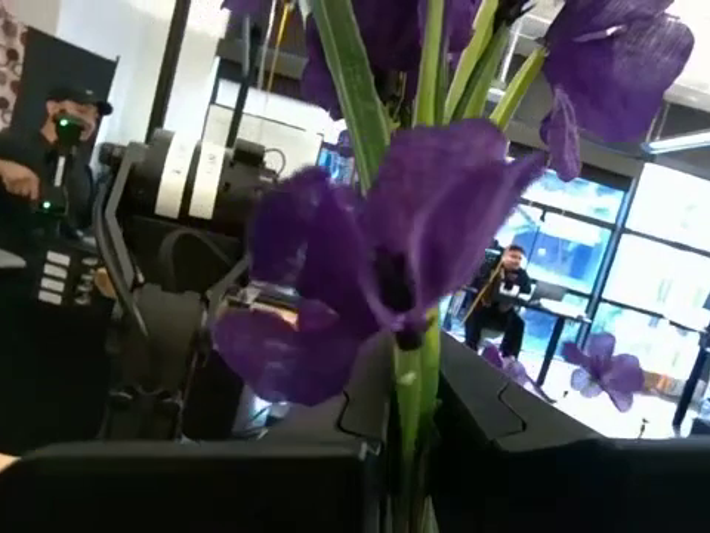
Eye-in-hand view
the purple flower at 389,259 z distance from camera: 69 millimetres
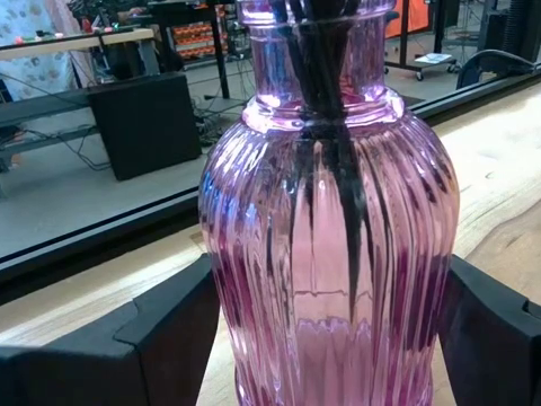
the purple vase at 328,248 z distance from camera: 75 millimetres
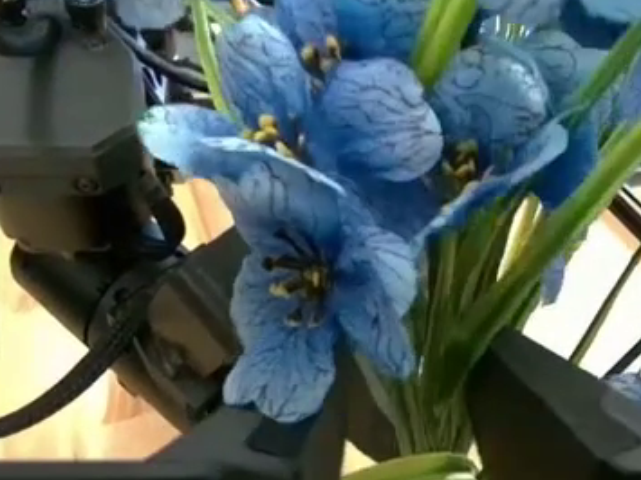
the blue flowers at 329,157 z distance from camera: 84 millimetres
